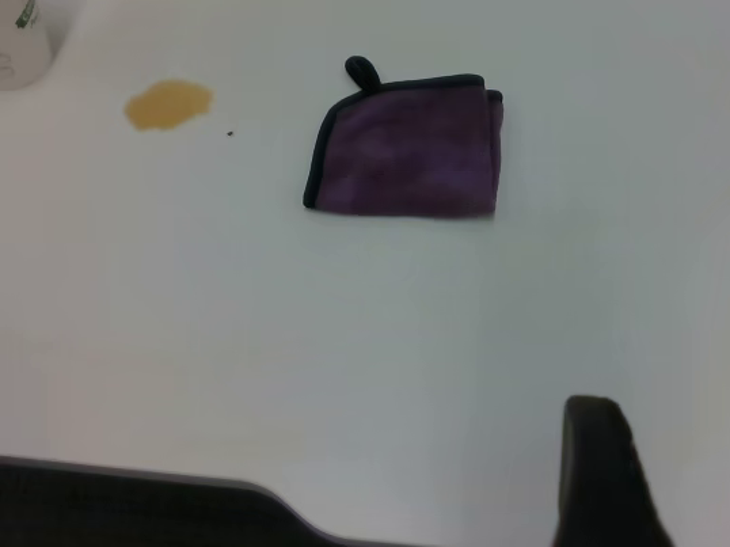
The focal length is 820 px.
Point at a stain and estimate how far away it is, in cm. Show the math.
Location: (170, 102)
Edges: (131, 121), (204, 87)
Apparent span = sqrt((204 - 131)**2 + (121 - 87)**2) = 81 px
Actual span ~ 5.7 cm
Depth = focal length * actual span / apparent span = 820 * 5.7 / 81 = 57.7 cm
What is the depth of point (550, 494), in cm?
46.2
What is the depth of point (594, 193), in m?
0.573
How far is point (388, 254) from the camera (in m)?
0.545
